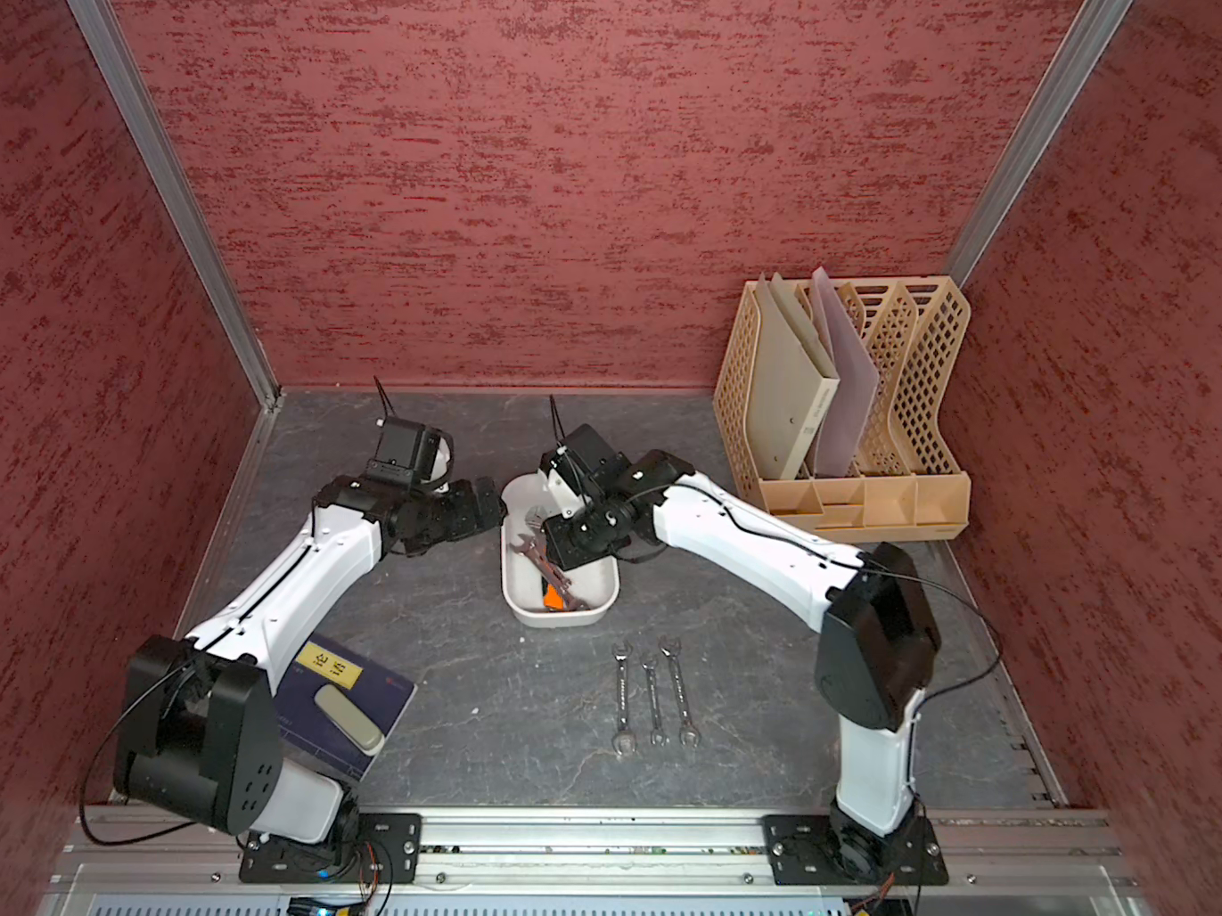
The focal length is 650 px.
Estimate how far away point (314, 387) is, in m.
1.251
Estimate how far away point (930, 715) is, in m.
0.865
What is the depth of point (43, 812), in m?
0.722
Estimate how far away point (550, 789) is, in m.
0.801
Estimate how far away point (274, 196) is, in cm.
96.8
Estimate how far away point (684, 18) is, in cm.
77.6
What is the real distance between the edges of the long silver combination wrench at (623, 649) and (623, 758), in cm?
14.1
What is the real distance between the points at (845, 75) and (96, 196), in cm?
95.4
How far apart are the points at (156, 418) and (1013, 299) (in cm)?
124.8
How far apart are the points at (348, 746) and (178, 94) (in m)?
0.879
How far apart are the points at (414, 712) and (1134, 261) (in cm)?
103.3
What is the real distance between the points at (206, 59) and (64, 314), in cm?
37.0
